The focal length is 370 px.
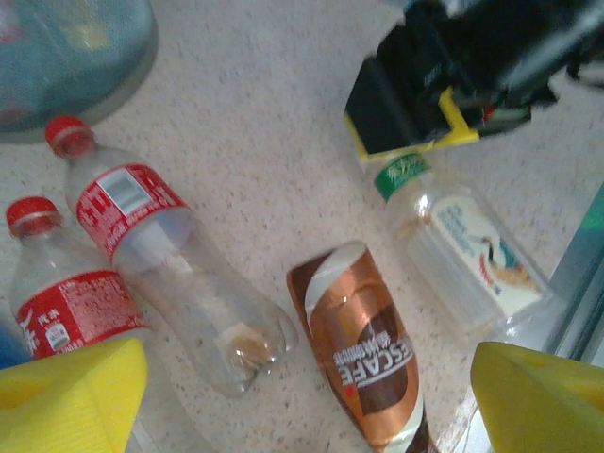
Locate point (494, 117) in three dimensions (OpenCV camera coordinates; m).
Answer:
(0.107, -0.060, 0.203)

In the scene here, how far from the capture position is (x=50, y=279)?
21.7 centimetres

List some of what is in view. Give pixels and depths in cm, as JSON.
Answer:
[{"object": "white-labelled bottle", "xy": [462, 256], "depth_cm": 21.6}, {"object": "brown-labelled bottle", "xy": [369, 344], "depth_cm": 19.8}]

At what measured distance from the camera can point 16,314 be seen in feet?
0.702

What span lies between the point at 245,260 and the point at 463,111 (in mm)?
177

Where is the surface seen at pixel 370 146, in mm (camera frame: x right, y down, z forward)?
(41, -48, 222)

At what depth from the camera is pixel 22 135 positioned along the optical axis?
309 millimetres

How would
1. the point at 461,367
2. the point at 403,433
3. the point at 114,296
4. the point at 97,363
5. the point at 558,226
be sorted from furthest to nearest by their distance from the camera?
the point at 558,226
the point at 461,367
the point at 114,296
the point at 403,433
the point at 97,363

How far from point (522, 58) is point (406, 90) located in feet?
0.181

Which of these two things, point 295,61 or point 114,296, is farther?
point 295,61

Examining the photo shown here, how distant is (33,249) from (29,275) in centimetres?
2.6

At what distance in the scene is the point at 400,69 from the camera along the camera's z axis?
199mm

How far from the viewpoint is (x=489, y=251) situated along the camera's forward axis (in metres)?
0.215

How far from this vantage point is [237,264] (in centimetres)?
27.8

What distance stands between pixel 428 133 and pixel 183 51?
273 mm

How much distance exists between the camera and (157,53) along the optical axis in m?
0.353

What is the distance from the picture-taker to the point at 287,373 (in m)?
0.249

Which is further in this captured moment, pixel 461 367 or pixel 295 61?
pixel 295 61
